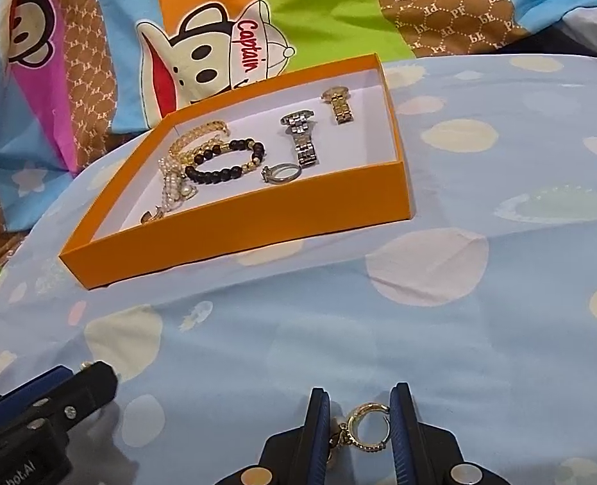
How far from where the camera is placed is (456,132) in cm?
23.2

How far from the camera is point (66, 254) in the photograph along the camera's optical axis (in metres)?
0.219

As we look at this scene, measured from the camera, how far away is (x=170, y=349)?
0.172 m

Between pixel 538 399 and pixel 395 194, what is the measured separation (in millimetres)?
107

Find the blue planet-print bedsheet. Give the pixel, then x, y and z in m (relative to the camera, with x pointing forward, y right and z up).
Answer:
(551,283), at (0.128, 0.095, -0.013)

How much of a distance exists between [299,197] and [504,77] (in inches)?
9.25

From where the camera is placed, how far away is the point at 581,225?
0.143 metres

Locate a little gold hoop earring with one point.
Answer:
[366, 429]

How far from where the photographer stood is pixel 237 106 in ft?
1.191

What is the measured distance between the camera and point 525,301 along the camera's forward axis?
0.127 metres

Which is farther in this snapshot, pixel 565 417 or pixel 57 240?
pixel 57 240

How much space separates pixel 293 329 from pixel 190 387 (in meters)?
0.050

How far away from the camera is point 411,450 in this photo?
78 mm

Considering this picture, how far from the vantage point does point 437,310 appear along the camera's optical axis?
138mm

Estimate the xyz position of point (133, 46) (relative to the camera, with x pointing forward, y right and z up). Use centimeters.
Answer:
(49.9, -24.8, 29.2)

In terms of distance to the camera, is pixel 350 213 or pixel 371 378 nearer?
pixel 371 378

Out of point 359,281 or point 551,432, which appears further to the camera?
point 359,281

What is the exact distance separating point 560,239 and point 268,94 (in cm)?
28.7

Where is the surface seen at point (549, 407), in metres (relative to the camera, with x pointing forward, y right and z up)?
(0.096, 0.076, -0.049)
